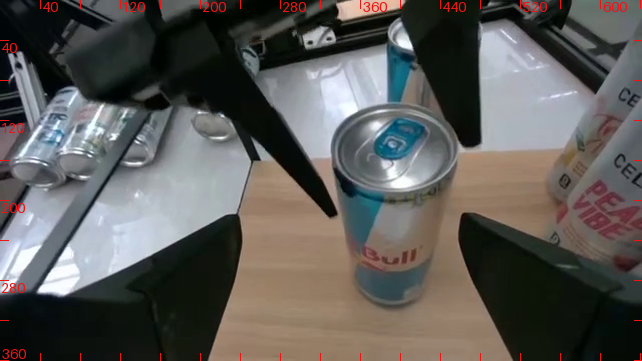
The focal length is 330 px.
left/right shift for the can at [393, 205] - Right by 1.9 centimeters
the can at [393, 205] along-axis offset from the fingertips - 2.1 centimeters
